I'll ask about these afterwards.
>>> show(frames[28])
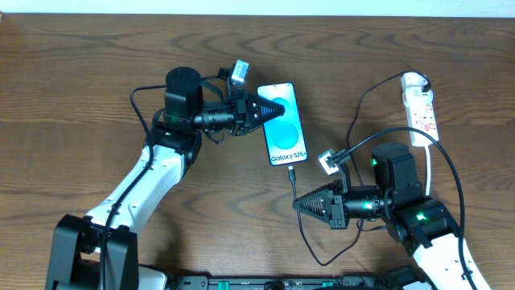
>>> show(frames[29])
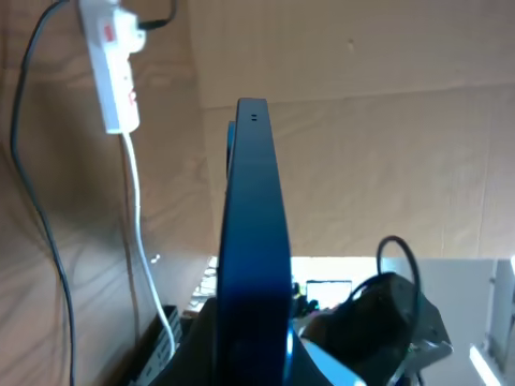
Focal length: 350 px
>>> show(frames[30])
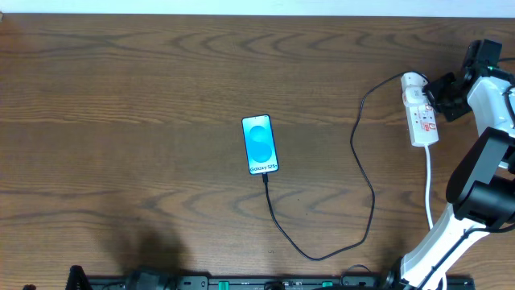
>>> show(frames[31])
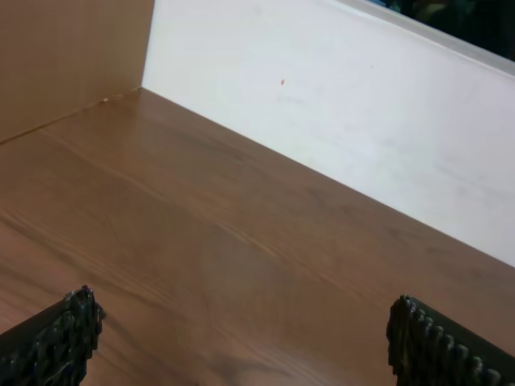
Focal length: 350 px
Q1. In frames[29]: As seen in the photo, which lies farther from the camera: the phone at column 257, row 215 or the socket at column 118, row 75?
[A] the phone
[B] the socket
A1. B

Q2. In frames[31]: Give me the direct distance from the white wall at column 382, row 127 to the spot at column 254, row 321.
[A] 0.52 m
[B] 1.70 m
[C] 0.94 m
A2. A

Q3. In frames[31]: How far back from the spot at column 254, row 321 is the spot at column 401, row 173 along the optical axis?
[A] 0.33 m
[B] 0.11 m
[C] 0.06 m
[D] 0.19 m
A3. A

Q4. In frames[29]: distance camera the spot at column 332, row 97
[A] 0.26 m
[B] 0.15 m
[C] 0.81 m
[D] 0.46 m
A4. C

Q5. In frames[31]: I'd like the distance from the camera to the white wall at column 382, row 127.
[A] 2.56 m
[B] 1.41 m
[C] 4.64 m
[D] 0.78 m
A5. D

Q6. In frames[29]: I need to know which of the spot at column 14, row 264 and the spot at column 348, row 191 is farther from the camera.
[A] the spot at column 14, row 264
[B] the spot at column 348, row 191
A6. B

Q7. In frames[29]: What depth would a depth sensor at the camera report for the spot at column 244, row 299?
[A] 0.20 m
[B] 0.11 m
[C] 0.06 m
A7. C

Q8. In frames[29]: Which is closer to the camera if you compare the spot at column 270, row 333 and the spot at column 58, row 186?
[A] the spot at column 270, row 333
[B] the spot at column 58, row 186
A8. A

